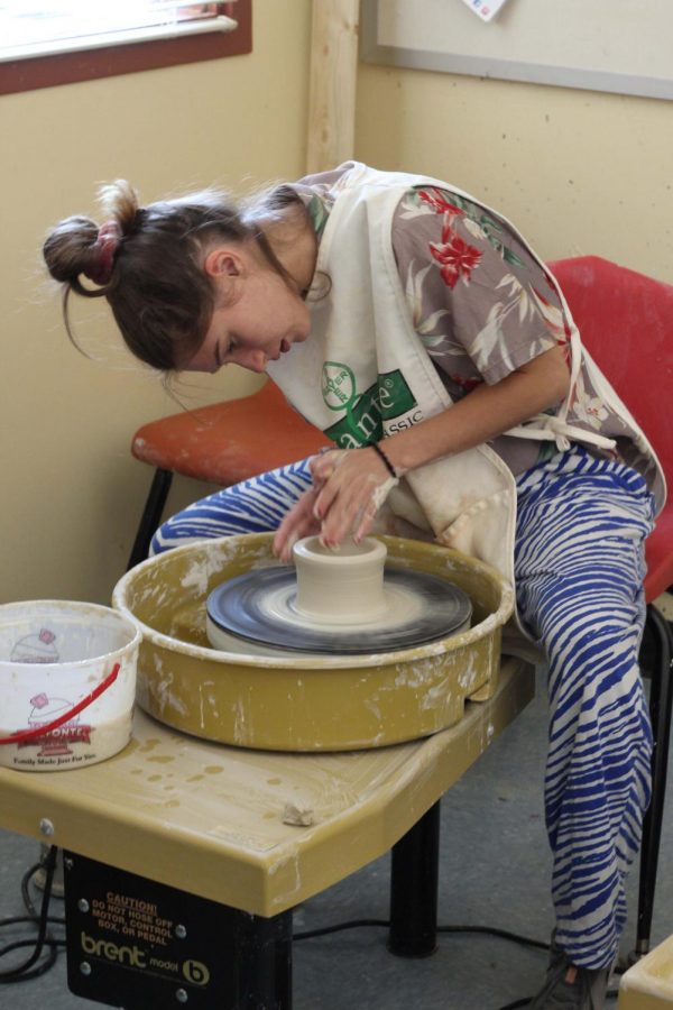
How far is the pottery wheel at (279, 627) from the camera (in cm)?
264.1
